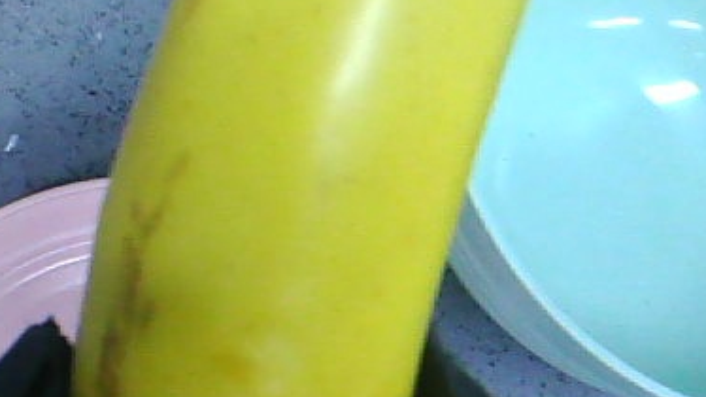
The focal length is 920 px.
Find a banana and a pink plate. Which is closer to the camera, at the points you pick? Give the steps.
Banana: pixel (289, 178), depth ≈ 8.7 cm
Pink plate: pixel (8, 273), depth ≈ 30.4 cm
Compare the depths: 8.7 < 30.4
Closer to the camera: banana
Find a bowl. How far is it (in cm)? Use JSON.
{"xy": [654, 235], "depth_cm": 36.7}
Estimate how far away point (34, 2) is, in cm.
34.8
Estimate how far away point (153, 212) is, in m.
0.091
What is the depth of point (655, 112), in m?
0.381
